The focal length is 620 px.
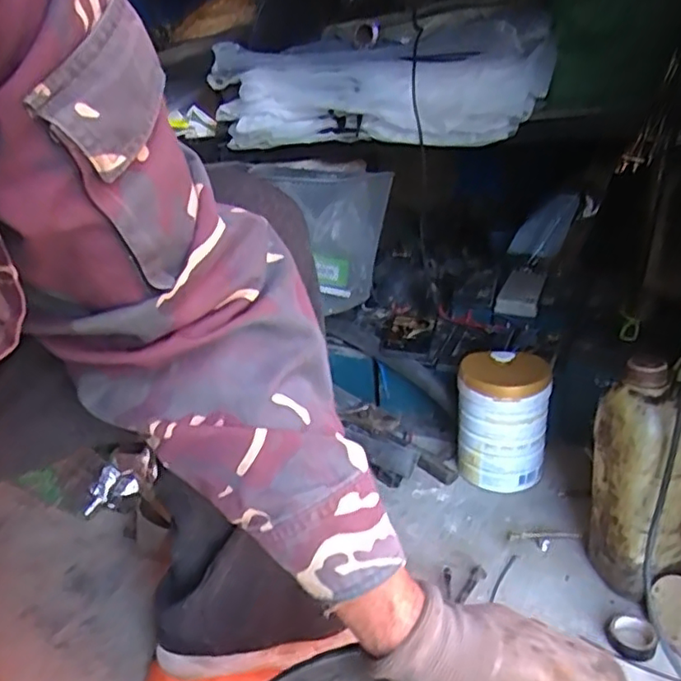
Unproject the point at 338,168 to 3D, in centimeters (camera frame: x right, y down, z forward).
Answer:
(-0.3, -31.2, 111.8)

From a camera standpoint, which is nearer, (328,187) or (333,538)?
(333,538)

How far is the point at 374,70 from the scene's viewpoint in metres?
1.000

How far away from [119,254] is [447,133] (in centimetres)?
80.3

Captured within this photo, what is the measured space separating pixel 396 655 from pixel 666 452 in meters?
0.416

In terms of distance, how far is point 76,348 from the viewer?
325 mm

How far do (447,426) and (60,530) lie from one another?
59.1 centimetres

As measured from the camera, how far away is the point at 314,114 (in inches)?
42.48

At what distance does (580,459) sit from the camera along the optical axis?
93.0cm

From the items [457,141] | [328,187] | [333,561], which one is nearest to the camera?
[333,561]

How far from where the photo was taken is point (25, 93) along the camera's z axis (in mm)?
226

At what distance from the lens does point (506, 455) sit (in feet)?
2.798

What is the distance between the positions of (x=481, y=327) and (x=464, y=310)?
0.145ft

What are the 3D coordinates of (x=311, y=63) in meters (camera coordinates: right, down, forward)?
(-0.049, -0.470, 1.048)

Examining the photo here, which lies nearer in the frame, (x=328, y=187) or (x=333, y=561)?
(x=333, y=561)

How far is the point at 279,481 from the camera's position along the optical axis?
0.348m

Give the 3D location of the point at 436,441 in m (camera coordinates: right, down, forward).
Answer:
(0.156, 0.166, 1.010)

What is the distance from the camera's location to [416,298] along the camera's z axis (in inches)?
46.17

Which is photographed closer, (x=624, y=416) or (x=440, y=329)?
(x=624, y=416)

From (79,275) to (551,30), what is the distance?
33.82 inches

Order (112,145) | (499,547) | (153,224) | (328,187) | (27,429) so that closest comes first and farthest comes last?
(112,145)
(153,224)
(27,429)
(499,547)
(328,187)

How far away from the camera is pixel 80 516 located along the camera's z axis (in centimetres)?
88.2

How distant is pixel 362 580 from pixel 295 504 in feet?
0.183
